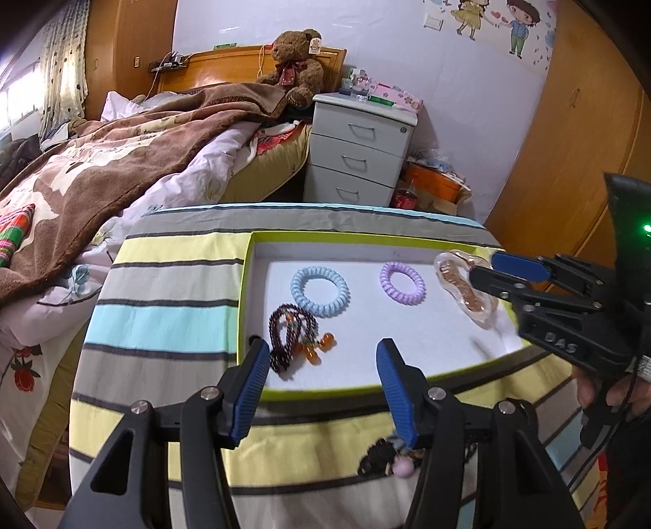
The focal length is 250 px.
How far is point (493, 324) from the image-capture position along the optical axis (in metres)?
0.240

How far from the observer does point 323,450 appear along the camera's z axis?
0.468 feet

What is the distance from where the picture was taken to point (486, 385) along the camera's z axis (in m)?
0.188

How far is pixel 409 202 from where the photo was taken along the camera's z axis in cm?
104.8

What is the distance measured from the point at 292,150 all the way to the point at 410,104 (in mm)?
609

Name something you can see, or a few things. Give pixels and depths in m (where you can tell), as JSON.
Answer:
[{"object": "clear amber hair clip", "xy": [464, 291]}, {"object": "brown blanket", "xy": [121, 162], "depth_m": 0.501}, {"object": "purple coil band", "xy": [402, 282]}, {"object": "pink bead", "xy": [403, 467], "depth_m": 0.127}, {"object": "light blue coil band", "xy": [320, 291]}]

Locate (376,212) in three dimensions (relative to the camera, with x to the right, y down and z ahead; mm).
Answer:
(79, -98, 347)

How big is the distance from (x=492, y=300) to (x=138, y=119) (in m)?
1.403

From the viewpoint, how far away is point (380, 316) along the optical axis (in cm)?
22.4

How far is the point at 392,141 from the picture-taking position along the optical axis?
2.643 ft

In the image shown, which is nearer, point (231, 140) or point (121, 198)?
point (121, 198)

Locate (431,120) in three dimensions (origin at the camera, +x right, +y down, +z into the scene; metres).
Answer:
(0.577, -0.839, 1.027)

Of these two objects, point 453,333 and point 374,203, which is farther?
point 374,203

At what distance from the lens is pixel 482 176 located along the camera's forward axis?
111.4 centimetres

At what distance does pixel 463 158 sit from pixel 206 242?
4.536 feet

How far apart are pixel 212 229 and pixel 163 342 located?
0.150m

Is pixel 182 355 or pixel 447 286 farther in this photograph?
pixel 447 286

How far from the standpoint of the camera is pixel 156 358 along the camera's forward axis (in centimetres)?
16.2
